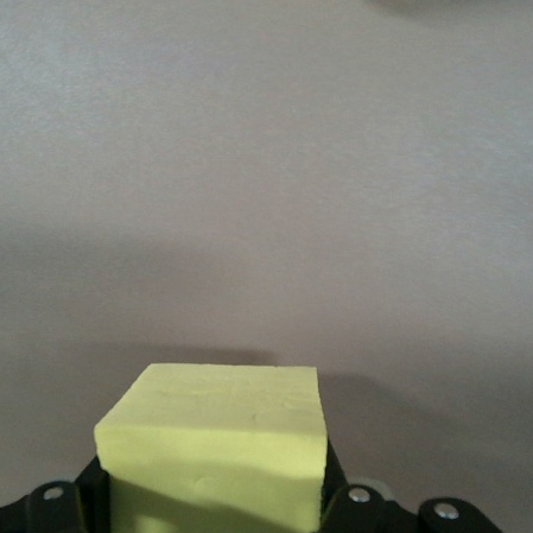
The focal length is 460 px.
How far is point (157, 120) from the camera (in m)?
0.20
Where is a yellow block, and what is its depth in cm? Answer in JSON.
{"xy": [211, 451], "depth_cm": 11.6}
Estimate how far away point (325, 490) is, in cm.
12.5
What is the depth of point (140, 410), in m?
0.13
